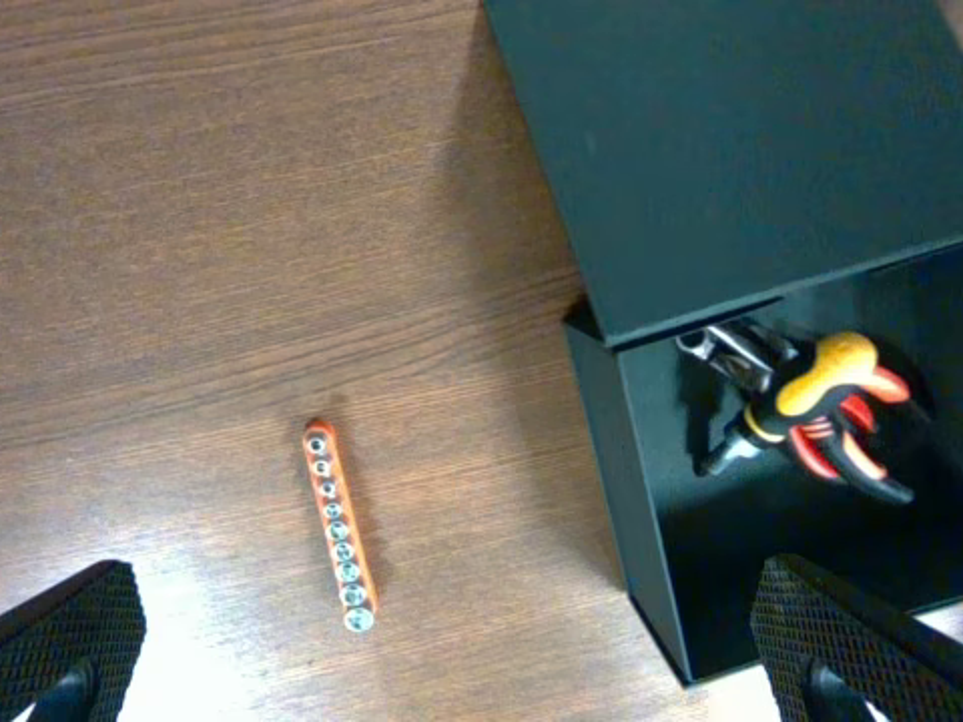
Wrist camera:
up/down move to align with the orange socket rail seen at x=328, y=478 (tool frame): Down 14.0 cm
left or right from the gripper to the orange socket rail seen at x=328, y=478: Left
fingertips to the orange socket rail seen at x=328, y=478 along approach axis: 21.9 cm
